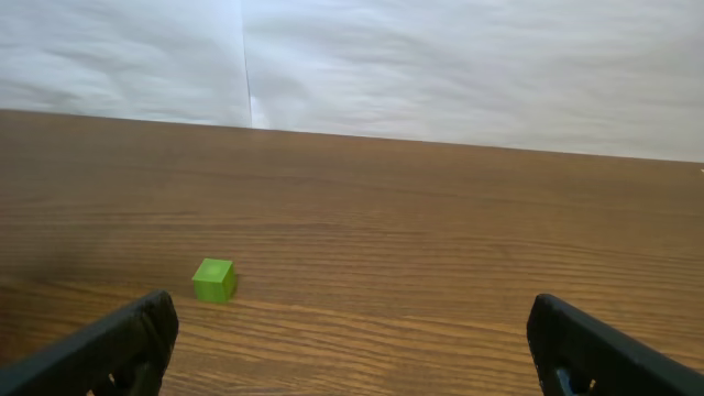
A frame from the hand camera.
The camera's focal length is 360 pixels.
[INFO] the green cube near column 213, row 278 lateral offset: left 118 mm
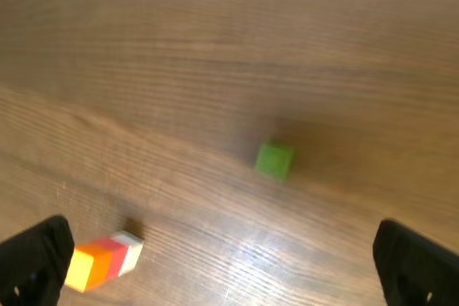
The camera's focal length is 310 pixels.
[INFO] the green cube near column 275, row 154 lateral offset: right 44 mm
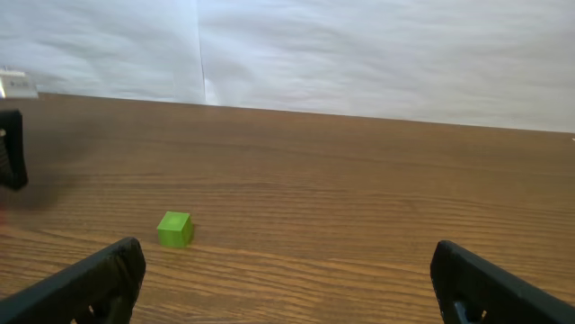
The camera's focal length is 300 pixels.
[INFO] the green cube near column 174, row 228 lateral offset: left 118 mm
